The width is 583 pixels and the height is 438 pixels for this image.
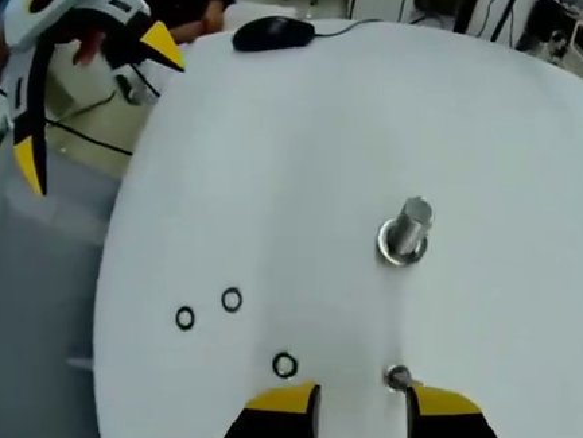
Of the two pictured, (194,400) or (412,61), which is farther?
(412,61)

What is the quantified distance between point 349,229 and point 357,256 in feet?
0.07

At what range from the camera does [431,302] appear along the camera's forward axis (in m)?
0.18

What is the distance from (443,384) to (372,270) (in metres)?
0.10

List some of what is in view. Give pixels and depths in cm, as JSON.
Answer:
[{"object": "small bolt", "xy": [397, 376], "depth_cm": 15.5}]

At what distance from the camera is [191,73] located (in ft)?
1.11

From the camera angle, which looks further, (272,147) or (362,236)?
(272,147)

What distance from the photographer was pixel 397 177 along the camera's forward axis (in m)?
0.23

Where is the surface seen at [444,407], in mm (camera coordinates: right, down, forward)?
(46, 59, 66)

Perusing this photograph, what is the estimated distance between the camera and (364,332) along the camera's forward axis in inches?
7.04

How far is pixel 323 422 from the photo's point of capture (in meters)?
0.16

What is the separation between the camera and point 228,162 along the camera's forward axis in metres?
0.26

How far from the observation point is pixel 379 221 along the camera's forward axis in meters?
0.21

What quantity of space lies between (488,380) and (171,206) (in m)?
0.30

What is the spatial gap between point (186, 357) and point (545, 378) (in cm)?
29.0

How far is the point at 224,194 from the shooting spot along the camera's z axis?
0.796 ft

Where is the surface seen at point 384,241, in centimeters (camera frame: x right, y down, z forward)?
(6.3, 1.5, 18.8)

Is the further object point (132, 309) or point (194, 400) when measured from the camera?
point (132, 309)
